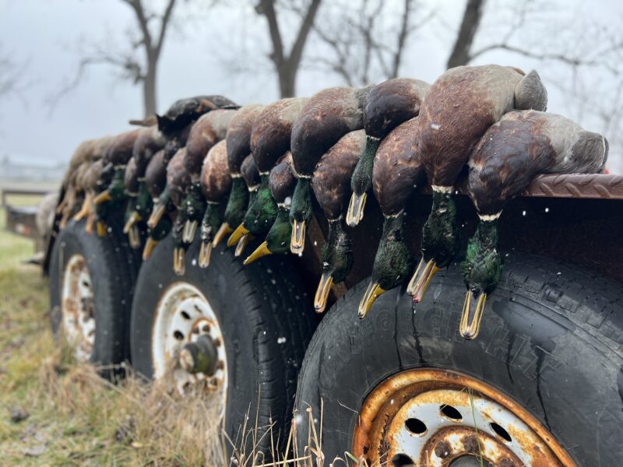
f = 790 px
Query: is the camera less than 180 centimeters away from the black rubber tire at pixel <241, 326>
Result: no
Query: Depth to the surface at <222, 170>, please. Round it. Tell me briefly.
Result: 268 centimeters from the camera.
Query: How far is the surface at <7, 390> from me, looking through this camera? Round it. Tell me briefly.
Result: Approximately 373 centimeters.
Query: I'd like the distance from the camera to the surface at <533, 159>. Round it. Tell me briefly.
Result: Roughly 186 centimeters.
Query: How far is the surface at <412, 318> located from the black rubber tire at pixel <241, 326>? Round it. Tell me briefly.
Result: Just about 76 centimeters.
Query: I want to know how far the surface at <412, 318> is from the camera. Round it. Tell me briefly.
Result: Estimated at 206 centimeters.
